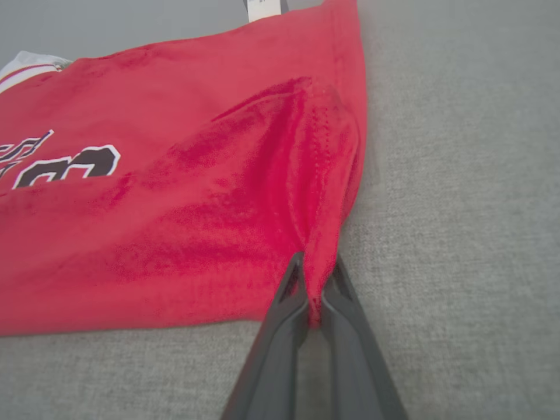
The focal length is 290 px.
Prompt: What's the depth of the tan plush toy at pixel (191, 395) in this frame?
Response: I can't find the tan plush toy in this picture.

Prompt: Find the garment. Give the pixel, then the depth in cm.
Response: (142, 233), 11.8 cm

